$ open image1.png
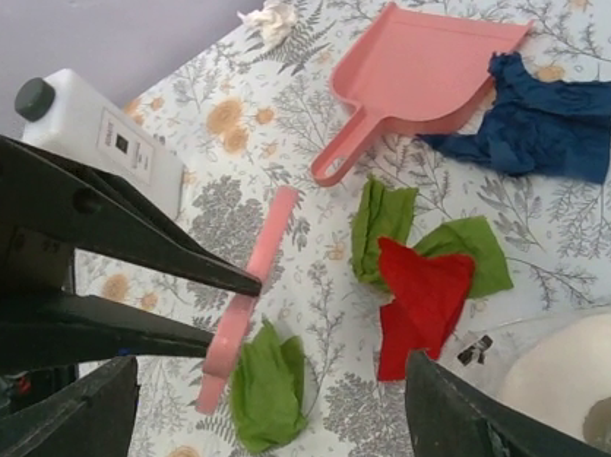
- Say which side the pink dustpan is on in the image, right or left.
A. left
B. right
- B
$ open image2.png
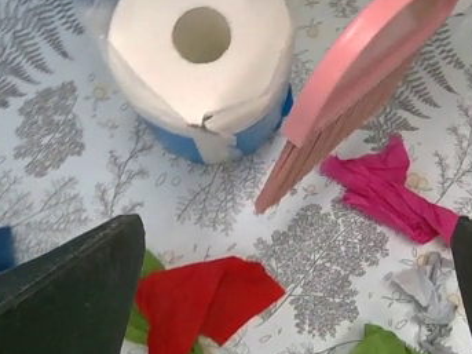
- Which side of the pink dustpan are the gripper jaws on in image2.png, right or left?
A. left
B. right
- A
